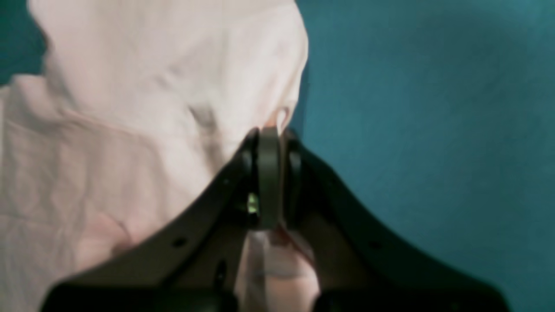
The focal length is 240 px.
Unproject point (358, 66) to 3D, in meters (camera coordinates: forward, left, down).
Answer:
(0.123, -0.042, -0.046)

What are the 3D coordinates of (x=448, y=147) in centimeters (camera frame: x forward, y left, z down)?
(11.1, -8.0, -0.4)

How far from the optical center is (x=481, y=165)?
0.11 meters

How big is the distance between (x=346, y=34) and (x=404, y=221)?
0.10 m

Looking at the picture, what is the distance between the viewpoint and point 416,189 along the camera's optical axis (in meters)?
0.11

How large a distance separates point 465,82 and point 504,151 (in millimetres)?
35

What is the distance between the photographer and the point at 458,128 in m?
0.11

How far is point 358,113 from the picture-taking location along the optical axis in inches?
4.76

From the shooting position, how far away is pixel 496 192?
0.344 feet

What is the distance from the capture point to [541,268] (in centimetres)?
9.8

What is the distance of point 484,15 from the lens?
4.40 inches

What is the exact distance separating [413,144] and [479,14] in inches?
2.77

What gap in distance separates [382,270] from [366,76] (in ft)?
0.33

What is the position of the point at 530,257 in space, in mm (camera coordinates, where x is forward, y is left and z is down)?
(100, -108, 43)

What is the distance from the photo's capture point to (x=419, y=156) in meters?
0.11

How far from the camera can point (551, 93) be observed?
102mm

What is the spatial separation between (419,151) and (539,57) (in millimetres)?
66
